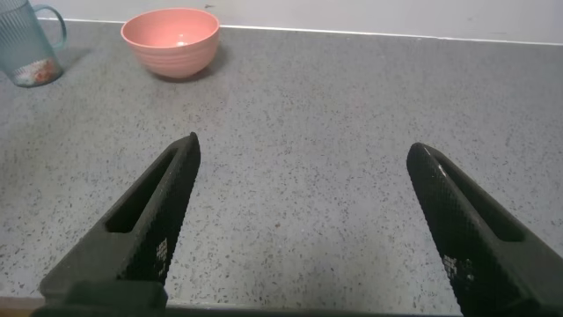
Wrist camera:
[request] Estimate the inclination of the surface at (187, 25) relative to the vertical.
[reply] 28 deg.
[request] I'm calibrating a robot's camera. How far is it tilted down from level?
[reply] 47 deg.
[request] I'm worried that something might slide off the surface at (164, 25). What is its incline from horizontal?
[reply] 68 deg.
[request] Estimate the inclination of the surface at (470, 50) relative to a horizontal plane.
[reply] 0 deg.
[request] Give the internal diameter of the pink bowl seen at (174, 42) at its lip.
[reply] 13.5cm.
